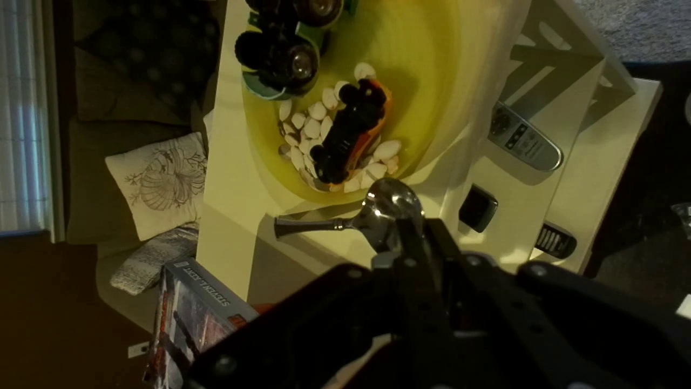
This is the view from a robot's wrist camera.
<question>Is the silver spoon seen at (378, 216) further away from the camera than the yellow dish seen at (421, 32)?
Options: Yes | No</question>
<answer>No</answer>
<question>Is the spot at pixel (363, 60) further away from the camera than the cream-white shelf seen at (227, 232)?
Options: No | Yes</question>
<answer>No</answer>
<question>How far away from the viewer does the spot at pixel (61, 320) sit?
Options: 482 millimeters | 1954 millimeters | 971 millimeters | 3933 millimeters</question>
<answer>1954 millimeters</answer>
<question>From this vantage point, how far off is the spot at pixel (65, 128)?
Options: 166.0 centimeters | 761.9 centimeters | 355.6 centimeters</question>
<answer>166.0 centimeters</answer>
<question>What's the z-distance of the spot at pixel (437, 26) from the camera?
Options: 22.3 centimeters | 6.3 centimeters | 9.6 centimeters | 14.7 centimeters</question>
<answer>22.3 centimeters</answer>
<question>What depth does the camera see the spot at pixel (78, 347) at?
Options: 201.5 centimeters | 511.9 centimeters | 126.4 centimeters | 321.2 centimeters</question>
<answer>201.5 centimeters</answer>
